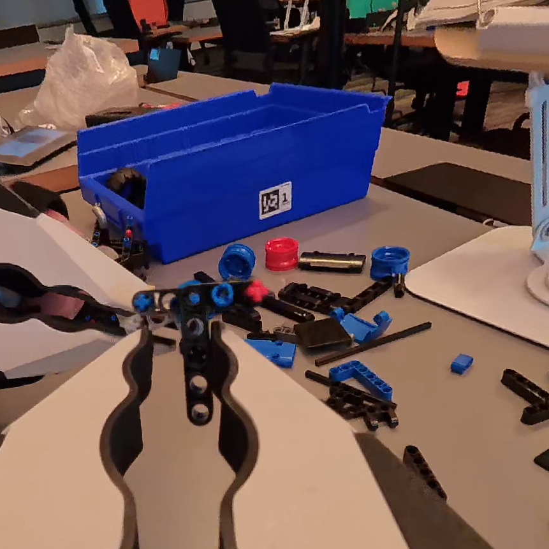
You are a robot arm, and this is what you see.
What is the distance between the camera and the grey bench at x=497, y=406?
I'd say 325 mm.

Would pixel x=518, y=324 be more than 600 mm from the camera in this shot? Yes or no?
No

Which is the more distant of the small black-and-blue Lego assembly at x=196, y=347 and the blue plastic bin at x=232, y=175?
That's the blue plastic bin.

Can you tell how far pixel x=321, y=490 is from the camera?
Looks like 79 mm.

camera to pixel x=242, y=53 distance pls
Maybe 2871 mm.

Which is farther away in this picture, pixel x=393, y=442 or pixel x=275, y=6?
Probably pixel x=275, y=6.

For this image, determine the depth of pixel x=267, y=65.
That's 2720 mm.

How much distance separates the camera from pixel x=338, y=14?
That's 1175 mm.

